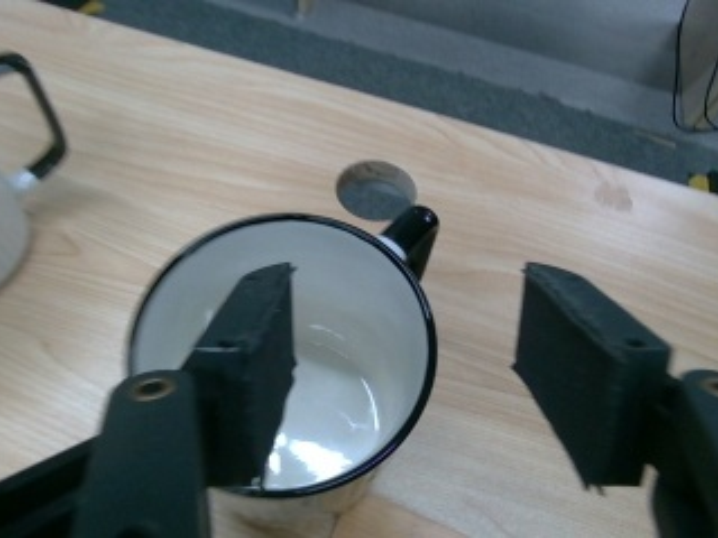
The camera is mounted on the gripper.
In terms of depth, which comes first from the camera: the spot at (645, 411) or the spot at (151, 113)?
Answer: the spot at (645, 411)
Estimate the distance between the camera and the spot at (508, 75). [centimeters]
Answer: 134 cm
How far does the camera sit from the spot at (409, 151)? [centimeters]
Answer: 32 cm
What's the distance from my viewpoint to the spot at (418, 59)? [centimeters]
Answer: 135 cm
